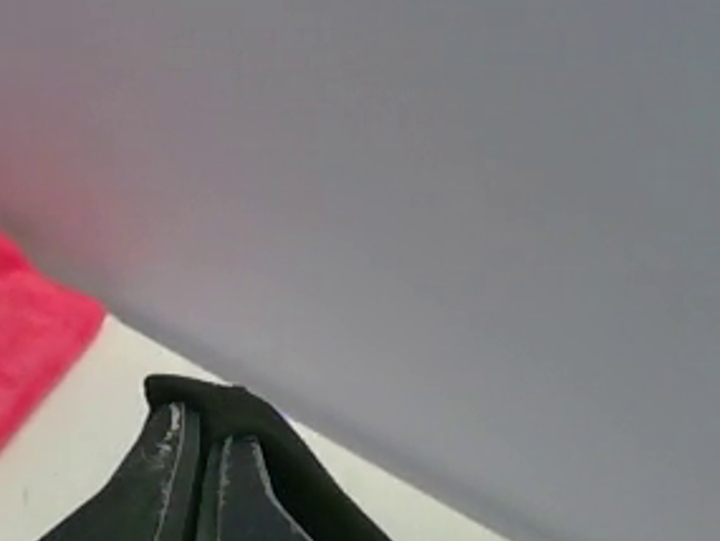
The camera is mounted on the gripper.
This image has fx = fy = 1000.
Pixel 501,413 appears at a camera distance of 783 mm.
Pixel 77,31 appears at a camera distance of 659 mm.
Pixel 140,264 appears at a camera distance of 775 mm.
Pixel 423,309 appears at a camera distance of 738 mm.
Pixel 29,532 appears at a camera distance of 646 mm.
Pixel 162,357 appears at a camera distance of 806 mm.
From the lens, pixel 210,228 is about 737 mm away.
